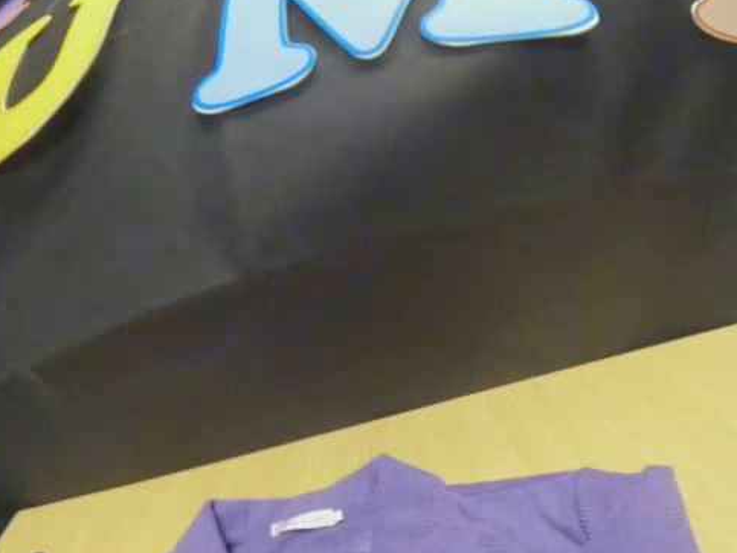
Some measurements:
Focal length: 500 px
Compare the depth of pixel (241, 527) and pixel (572, 167). Which is farther?
Answer:
pixel (572, 167)
I'd like the distance from the camera to pixel (536, 321). Use centimeters.
Answer:
47
Would pixel (557, 84) be more than 20 cm from the camera in this shot?
Answer:
yes
Compute the depth of pixel (321, 89) in camera coordinates. Use centimeters.
Answer:
43
How far apart, point to point, are pixel (557, 84) and pixel (617, 51)? Use centimeters.
Answer:
9
Looking at this photo, what's the depth of pixel (394, 151)? Use centimeters.
Answer:
44
